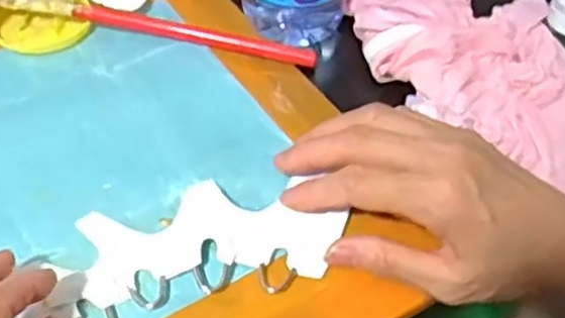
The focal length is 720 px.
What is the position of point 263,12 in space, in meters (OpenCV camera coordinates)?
(-0.012, -0.098, 0.483)

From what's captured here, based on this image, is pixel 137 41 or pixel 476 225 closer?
pixel 476 225

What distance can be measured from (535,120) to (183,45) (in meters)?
0.23

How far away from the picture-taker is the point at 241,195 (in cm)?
39.7

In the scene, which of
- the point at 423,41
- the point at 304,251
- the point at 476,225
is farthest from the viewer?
the point at 423,41

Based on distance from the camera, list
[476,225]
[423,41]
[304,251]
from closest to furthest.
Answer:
[476,225], [304,251], [423,41]

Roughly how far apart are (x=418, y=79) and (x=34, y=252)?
0.24 metres

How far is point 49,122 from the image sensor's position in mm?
432

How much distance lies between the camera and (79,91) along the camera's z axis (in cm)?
45.1

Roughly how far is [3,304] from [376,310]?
16.9 cm

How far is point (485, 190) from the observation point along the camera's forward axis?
33.9 centimetres

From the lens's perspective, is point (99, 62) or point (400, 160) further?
point (99, 62)

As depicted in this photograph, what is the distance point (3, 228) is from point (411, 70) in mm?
251

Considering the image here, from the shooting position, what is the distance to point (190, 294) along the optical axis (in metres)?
0.35

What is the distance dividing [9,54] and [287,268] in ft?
0.79

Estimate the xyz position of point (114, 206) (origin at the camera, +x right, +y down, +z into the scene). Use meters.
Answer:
(-0.090, 0.025, 0.386)

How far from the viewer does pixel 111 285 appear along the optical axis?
353mm

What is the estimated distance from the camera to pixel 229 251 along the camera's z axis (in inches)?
14.35

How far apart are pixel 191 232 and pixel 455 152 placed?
0.455 ft

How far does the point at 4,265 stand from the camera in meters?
0.33

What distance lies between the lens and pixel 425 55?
1.444 feet

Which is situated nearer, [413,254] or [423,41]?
[413,254]

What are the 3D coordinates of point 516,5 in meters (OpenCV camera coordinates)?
(0.164, -0.107, 0.504)
